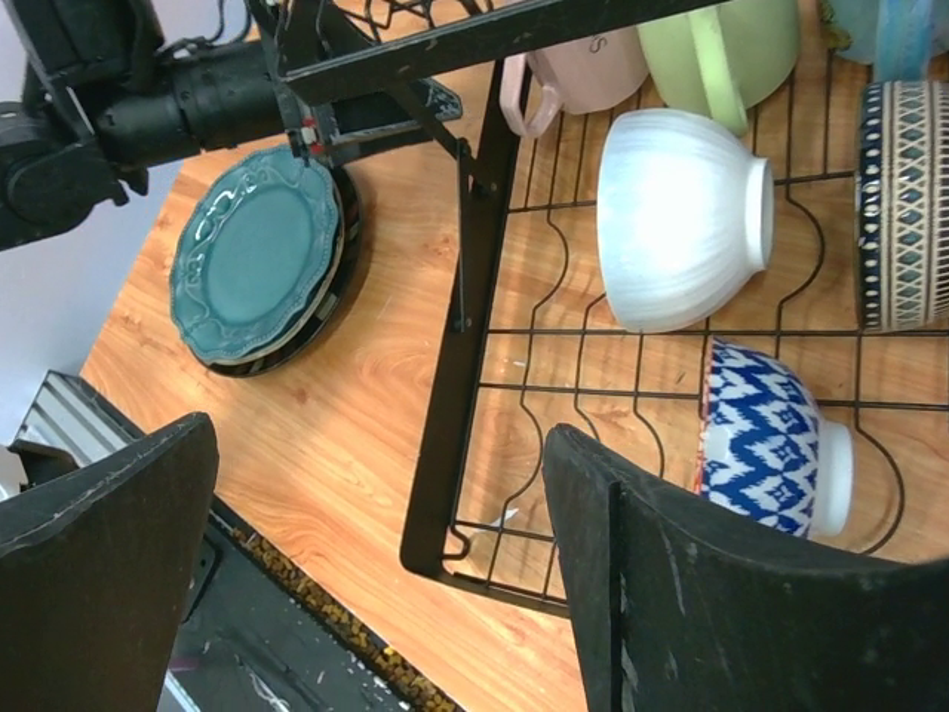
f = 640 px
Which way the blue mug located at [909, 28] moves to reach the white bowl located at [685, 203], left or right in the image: left.
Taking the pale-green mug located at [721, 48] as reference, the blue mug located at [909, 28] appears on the right side in the photo.
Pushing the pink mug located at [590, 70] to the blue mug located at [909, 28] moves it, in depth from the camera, closer
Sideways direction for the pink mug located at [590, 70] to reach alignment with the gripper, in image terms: left.
